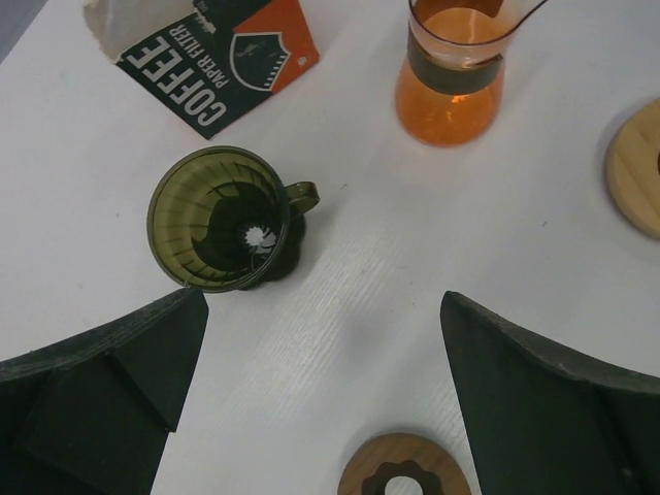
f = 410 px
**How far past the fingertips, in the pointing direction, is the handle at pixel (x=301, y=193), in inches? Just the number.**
5.2

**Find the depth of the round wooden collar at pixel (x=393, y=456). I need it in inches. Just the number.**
11.7

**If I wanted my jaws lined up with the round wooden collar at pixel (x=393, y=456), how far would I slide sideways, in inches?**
right by 1.9

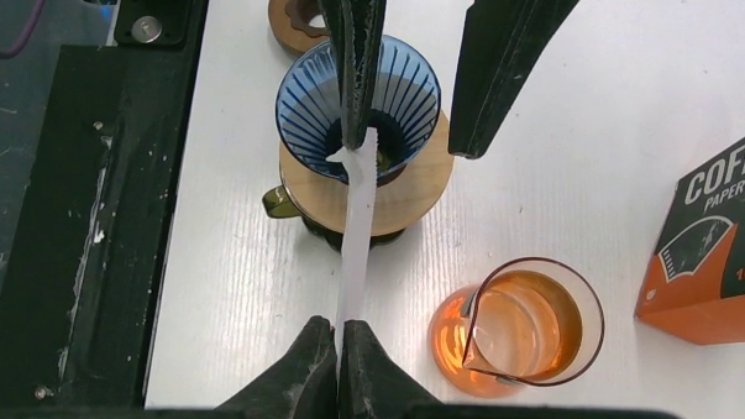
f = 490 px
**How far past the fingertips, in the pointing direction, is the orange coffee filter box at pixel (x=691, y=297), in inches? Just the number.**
4.5

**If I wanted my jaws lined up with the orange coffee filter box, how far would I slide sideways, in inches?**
right by 9.3

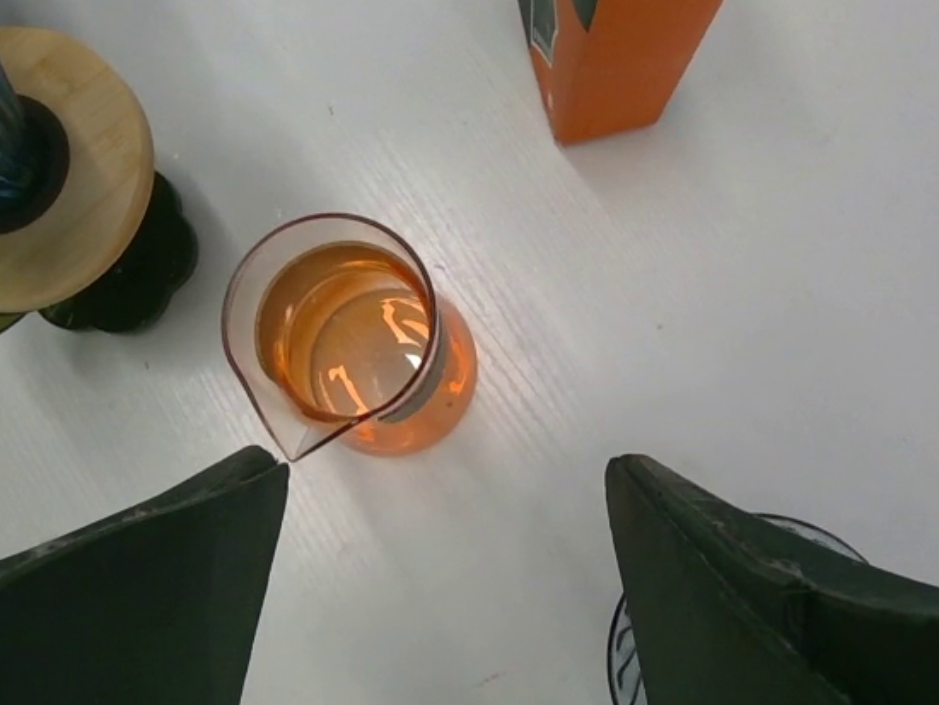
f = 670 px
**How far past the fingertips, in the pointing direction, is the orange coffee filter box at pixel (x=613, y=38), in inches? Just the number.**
7.7

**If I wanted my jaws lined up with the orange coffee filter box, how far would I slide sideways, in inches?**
right by 2.6

